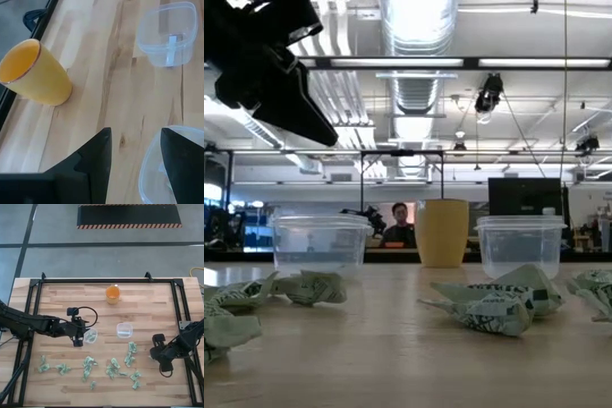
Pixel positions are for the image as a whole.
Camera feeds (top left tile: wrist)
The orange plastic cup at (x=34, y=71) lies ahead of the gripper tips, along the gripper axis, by 165 millimeters.
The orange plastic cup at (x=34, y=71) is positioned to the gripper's left.
